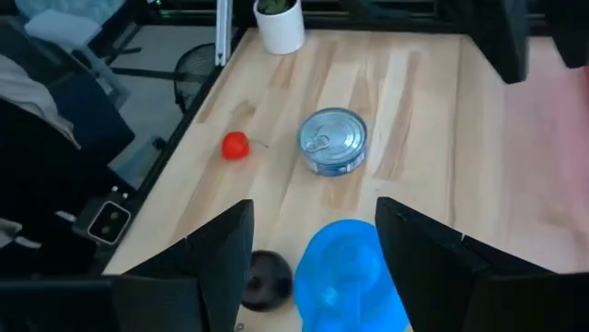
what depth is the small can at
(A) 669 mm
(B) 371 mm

B

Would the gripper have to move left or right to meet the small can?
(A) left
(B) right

B

